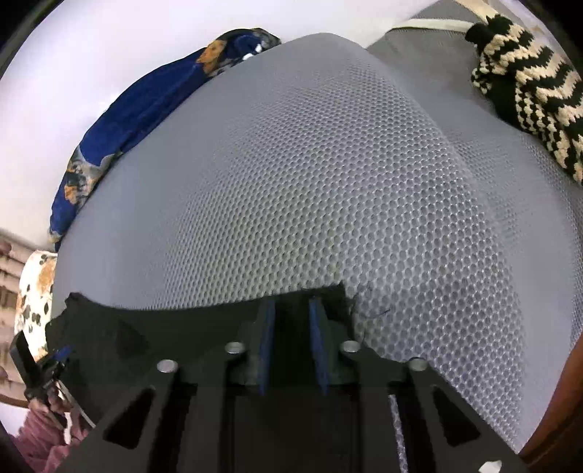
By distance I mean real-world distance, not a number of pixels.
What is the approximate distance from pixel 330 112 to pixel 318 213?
0.098 meters

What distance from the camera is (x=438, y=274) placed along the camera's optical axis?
0.330ft

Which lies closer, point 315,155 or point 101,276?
point 315,155

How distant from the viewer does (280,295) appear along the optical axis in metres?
0.129

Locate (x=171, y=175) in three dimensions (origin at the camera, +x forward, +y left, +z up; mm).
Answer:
(230, 140, 85)

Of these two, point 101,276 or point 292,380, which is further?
point 101,276

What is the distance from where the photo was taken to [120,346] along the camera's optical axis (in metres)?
0.173

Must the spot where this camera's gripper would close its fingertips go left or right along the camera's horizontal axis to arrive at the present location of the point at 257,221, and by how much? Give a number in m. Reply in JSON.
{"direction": "left", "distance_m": 0.025}

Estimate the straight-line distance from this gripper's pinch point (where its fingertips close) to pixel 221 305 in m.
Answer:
0.051

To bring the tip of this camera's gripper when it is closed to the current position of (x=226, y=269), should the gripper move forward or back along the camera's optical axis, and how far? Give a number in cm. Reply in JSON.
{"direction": "forward", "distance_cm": 2.5}

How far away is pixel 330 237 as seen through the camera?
0.131 metres

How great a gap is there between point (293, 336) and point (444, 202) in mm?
118

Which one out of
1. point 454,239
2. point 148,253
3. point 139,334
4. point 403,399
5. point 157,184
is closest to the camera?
point 403,399

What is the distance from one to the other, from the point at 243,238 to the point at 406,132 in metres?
0.143

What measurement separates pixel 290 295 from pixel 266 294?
1.8 centimetres

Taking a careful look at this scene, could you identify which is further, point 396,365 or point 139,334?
point 139,334

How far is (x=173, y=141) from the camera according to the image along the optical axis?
0.868 feet

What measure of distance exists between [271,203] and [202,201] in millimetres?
73

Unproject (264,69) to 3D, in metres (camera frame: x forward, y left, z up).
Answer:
(0.241, 0.036, 0.249)

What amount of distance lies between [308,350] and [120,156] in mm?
552

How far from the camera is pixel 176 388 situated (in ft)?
0.199

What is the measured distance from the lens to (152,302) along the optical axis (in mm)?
177

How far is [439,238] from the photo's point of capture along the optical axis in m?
0.105

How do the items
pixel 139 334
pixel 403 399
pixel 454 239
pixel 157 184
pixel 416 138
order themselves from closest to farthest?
pixel 403 399 < pixel 454 239 < pixel 416 138 < pixel 139 334 < pixel 157 184

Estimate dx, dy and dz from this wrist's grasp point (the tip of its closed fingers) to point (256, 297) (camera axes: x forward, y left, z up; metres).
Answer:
(0.009, 0.023, 0.005)

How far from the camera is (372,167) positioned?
0.135m

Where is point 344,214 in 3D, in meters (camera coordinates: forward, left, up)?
(0.133, -0.033, 0.020)
